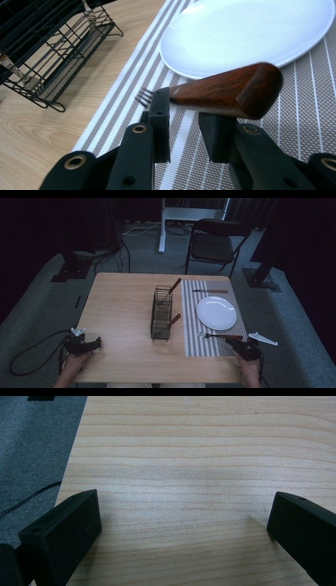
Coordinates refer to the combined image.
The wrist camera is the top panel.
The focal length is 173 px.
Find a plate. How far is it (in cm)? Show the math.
Position in the image: (253, 32)
Edge pixels: (161, 39), (319, 39)
Size in the image = 319 - 161 = 158 px
True size ~ 18.7 cm
Distance from the camera = focal length * true size / size in the image = 173 * 18.7 / 158 = 20.5 cm
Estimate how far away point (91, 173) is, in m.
0.055
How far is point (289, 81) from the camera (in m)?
0.161
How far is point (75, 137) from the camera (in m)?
0.236
